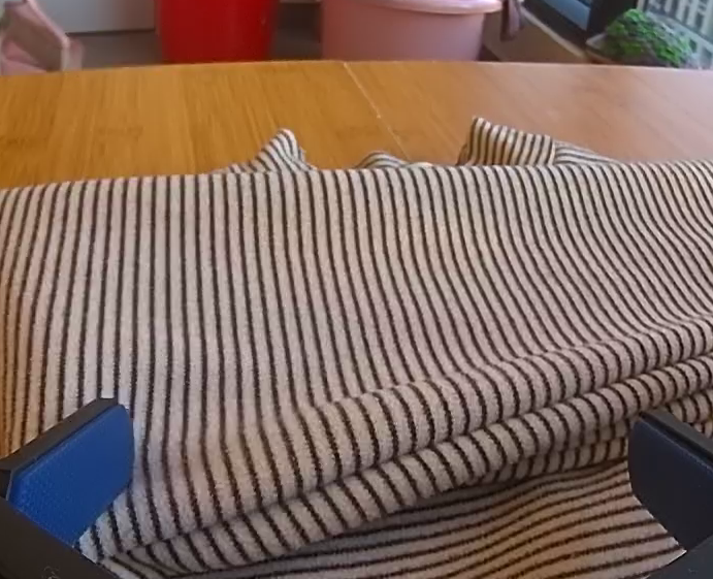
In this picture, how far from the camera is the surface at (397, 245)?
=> 19.8 cm or so.
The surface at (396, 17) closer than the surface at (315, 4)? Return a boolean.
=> True
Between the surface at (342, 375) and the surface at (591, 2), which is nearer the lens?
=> The surface at (342, 375), I think.
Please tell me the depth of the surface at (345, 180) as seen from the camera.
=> Its depth is about 20.8 cm.
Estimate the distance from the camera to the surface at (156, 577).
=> It's 14.8 cm away.
